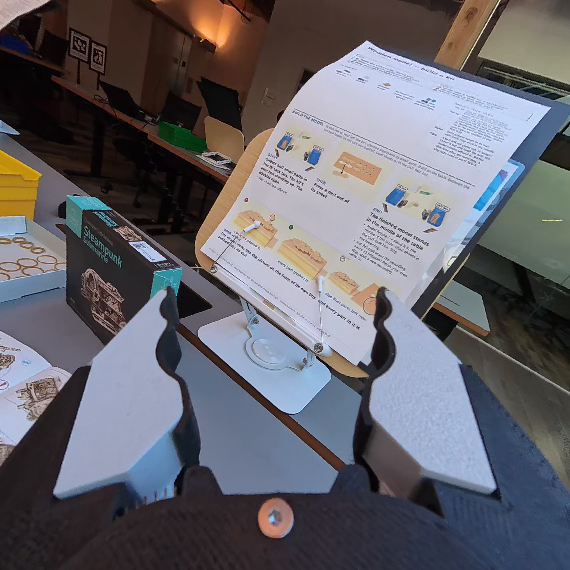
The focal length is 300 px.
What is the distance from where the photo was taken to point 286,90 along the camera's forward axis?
192.78 inches

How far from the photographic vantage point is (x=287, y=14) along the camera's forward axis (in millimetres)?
4653

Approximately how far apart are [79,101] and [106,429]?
3.442 meters

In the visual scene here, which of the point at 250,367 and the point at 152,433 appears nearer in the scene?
the point at 152,433

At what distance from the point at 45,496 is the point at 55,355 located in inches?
16.14

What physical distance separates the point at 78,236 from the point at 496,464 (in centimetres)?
46.7

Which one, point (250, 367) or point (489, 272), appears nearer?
point (250, 367)

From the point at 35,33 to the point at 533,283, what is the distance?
22.984 feet

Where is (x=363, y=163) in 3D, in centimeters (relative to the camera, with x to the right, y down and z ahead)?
(9.8, -14.9, 39.7)

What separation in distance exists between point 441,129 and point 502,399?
2907 mm

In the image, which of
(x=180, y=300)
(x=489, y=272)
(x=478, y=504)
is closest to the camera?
(x=478, y=504)

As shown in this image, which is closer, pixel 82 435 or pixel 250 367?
pixel 82 435

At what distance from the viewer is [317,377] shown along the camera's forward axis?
1.757ft

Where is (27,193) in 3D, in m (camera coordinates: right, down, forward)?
(-0.483, -0.166, 0.573)

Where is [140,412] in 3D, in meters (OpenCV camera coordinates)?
(-0.035, 0.031, 0.070)

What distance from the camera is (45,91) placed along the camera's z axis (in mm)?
3695

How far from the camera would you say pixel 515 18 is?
2996mm

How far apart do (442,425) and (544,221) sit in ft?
13.497

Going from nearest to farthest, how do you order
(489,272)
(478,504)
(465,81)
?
(478,504) < (465,81) < (489,272)

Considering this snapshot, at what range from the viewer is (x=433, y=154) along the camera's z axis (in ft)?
1.219

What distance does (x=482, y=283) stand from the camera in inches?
164.59

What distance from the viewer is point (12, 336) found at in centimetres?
37.4

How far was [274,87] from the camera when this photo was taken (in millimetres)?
5002
